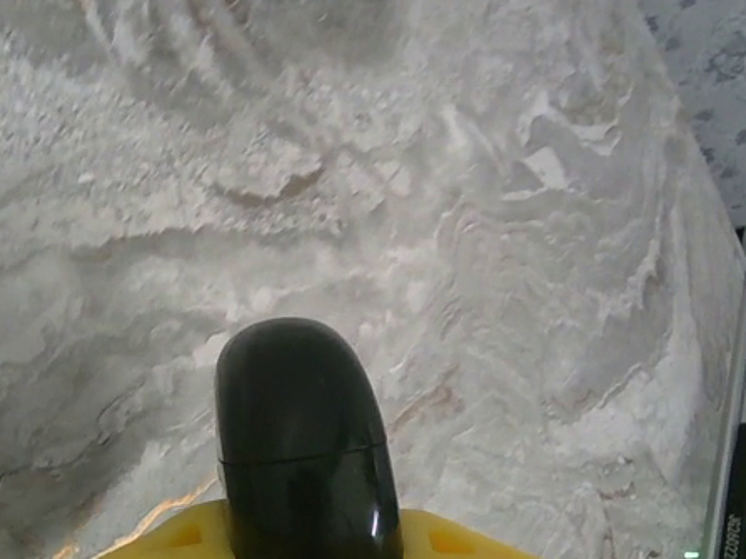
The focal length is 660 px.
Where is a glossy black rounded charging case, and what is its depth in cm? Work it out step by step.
Pixel: (302, 434)
Edge pixels: (229, 514), (394, 493)
Size in the image = sqrt((394 - 229)^2 + (514 - 493)^2) = 166 px
Physical size ≈ 1.9 cm
Distance from the camera = focal length * physical size / size in the image = 660 * 1.9 / 166 = 7.6 cm
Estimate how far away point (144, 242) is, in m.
0.143
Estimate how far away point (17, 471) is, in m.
0.116
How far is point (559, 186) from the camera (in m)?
0.290
